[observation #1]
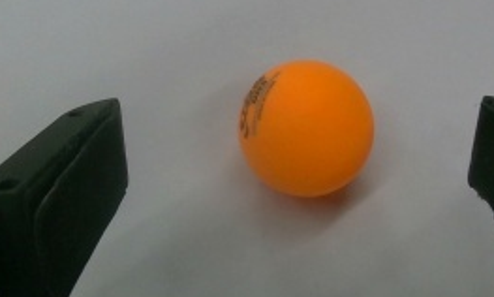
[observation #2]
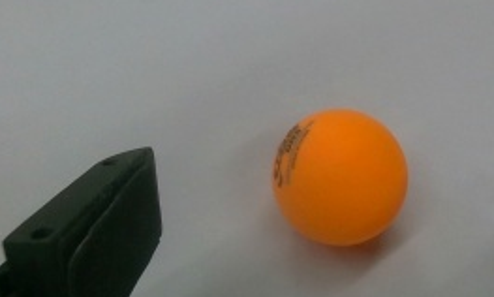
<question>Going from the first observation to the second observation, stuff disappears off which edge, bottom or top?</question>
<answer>Bottom</answer>
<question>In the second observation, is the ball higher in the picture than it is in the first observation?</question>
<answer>No</answer>
